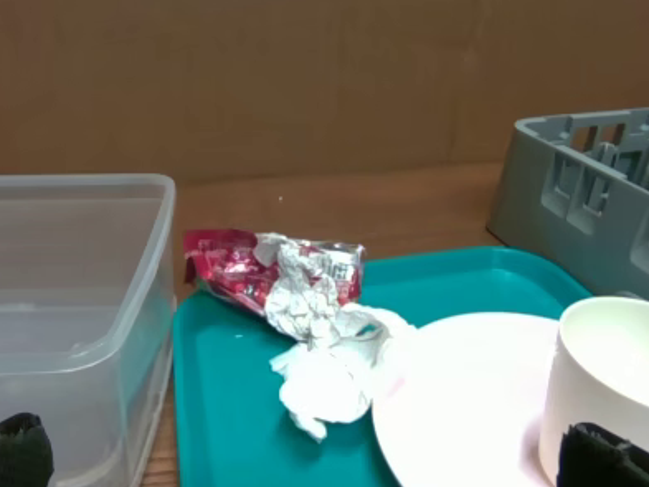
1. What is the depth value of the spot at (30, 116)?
Around 21.4 in.
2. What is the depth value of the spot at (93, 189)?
Around 13.6 in.
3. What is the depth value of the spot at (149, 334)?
Around 10.8 in.
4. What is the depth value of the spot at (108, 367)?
Around 8.2 in.
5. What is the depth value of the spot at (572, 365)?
Around 9.3 in.
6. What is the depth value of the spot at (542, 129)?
Around 19.8 in.
